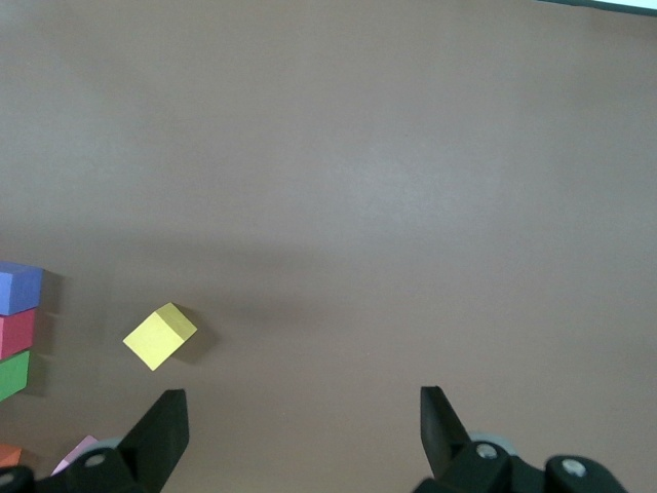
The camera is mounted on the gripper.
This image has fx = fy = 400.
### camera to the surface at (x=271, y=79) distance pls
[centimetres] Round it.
around 57 centimetres

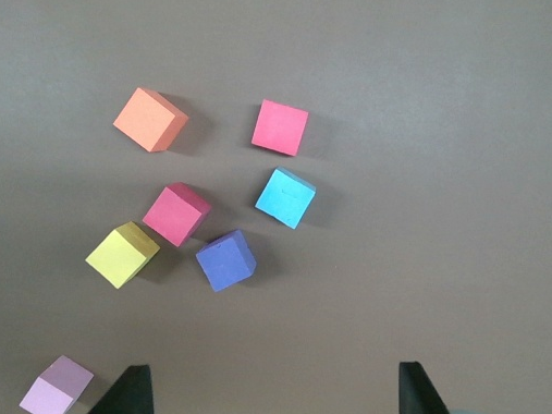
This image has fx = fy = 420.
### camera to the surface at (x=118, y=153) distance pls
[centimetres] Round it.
around 63 centimetres

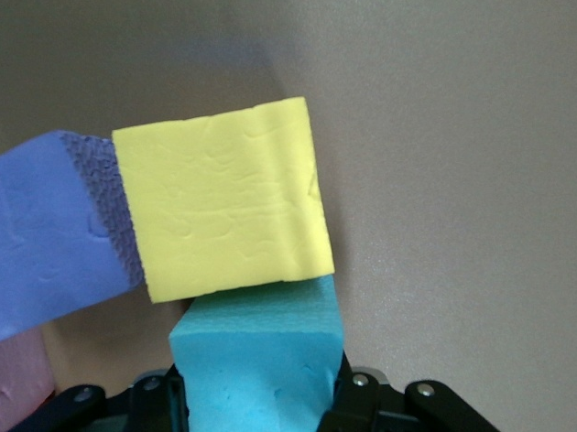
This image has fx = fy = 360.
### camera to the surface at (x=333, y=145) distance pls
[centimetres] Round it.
around 17 centimetres

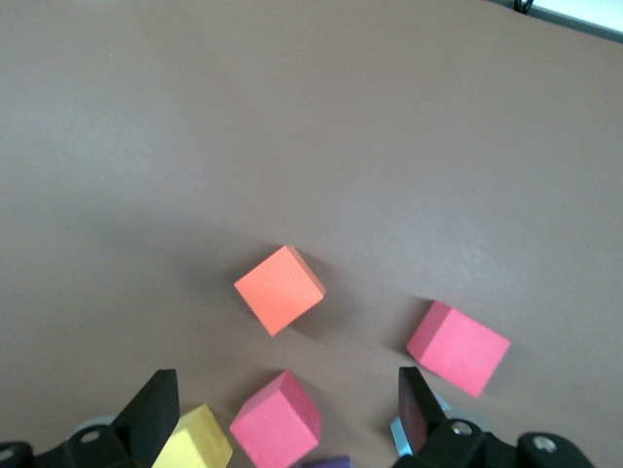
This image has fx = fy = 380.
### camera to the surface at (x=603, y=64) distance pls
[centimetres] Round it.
around 39 centimetres

